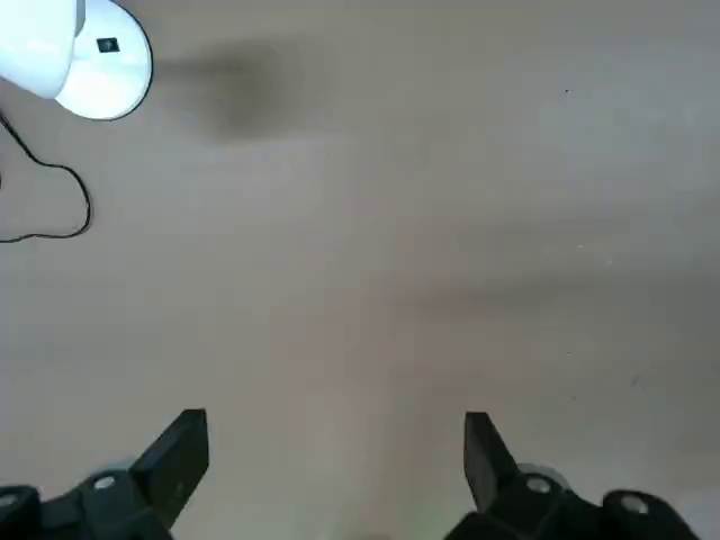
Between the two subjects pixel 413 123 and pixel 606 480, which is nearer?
pixel 413 123

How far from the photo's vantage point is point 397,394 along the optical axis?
2.016 ft

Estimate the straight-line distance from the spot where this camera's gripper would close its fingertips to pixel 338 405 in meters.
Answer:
0.484

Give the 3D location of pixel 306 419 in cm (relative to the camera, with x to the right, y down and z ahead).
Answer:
(-7.9, 20.6, 62.6)

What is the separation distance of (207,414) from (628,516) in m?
0.629

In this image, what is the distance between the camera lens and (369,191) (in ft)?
1.832

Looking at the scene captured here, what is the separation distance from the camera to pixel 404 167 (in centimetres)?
55.1

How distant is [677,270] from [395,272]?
14.51 inches

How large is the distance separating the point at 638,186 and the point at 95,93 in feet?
2.240

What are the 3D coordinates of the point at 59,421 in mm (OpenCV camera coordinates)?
(-449, 215, 641)

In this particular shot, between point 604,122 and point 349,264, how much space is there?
1.192 feet

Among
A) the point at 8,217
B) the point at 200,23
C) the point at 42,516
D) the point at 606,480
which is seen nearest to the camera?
the point at 42,516

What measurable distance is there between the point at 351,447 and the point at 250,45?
553 millimetres

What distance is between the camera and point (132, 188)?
0.566m

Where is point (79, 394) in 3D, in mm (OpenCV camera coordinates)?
(-412, 172, 630)

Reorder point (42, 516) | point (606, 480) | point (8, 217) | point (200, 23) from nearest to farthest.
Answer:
1. point (42, 516)
2. point (200, 23)
3. point (8, 217)
4. point (606, 480)

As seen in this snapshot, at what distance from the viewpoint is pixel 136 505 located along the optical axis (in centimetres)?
8.5

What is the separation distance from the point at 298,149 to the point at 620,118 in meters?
0.398

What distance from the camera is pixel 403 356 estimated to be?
60.3 centimetres

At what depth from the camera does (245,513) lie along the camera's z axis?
2.174 ft

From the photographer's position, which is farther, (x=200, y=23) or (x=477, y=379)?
(x=477, y=379)

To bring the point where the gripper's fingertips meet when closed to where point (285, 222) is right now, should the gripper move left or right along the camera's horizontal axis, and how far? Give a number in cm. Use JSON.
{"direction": "left", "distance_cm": 9.2}

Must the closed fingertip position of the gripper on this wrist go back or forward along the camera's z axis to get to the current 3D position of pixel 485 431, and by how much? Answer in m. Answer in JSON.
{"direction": "back", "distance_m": 0.033}

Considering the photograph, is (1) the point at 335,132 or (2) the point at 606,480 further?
(2) the point at 606,480

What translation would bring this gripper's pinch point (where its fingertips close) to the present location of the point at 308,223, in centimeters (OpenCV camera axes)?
(-6.1, -11.9, 41.3)

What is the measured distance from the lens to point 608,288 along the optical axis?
1.881ft

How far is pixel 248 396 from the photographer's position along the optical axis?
2.042ft
